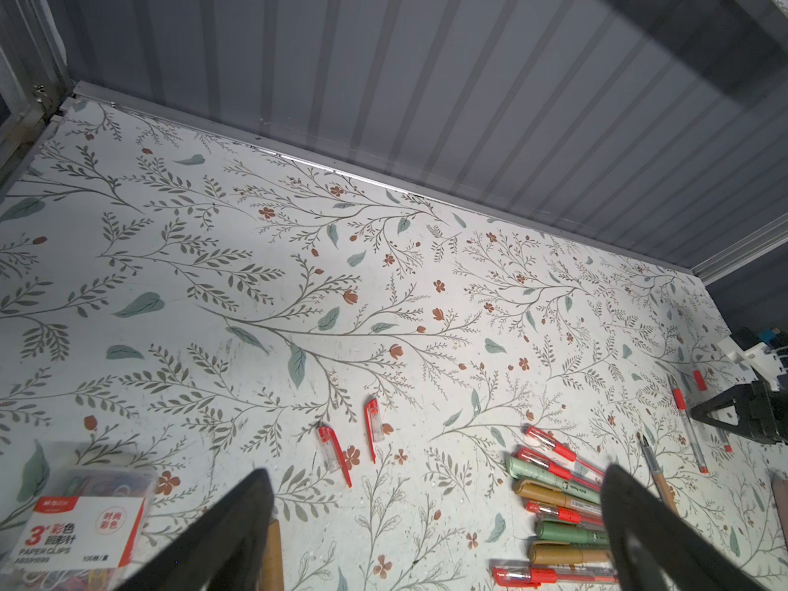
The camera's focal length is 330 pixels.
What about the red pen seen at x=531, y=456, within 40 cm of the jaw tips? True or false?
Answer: True
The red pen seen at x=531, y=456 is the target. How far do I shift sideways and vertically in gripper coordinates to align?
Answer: 10.3 cm right; 21.4 cm down
